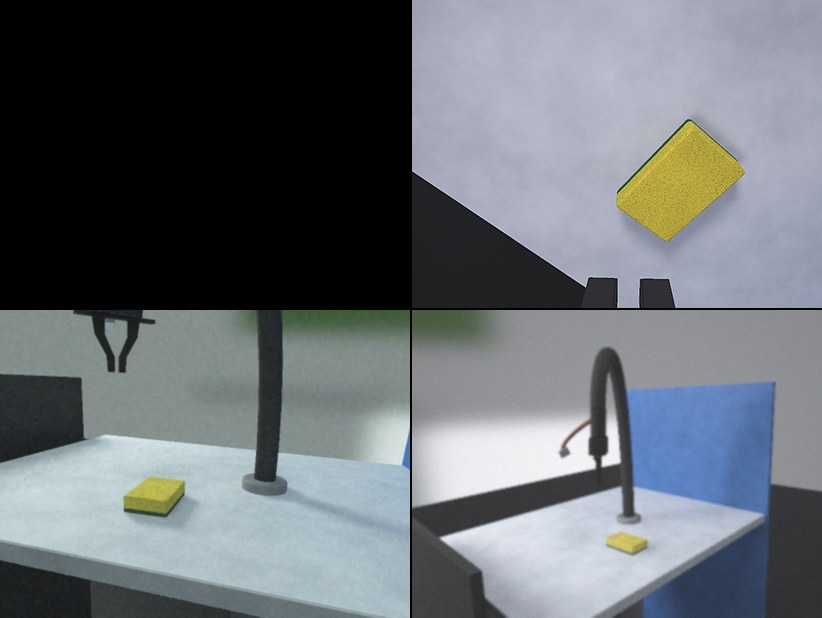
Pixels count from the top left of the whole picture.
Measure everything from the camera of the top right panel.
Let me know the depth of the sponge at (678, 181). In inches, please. 11.6 inches or so.
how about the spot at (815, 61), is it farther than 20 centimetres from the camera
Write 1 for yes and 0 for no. 1
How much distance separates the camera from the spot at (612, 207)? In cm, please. I'd estimate 34.3 centimetres.
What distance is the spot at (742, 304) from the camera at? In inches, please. About 15.6 inches from the camera.
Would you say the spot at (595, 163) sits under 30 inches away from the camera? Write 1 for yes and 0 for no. 1
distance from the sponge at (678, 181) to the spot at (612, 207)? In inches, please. It's about 3.4 inches.
